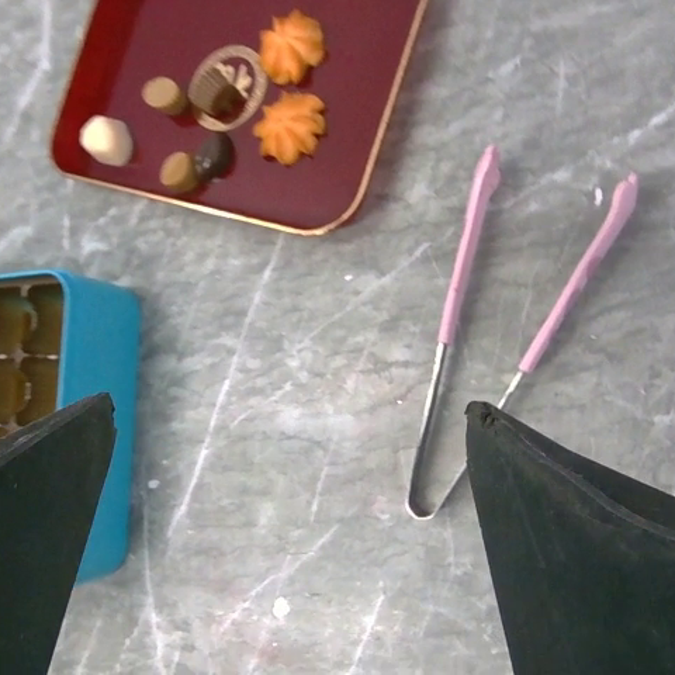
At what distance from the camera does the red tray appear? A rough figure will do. It's about 16 inches away.
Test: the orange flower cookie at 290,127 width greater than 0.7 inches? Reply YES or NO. YES
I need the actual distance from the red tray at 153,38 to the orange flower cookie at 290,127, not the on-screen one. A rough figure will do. 6 inches
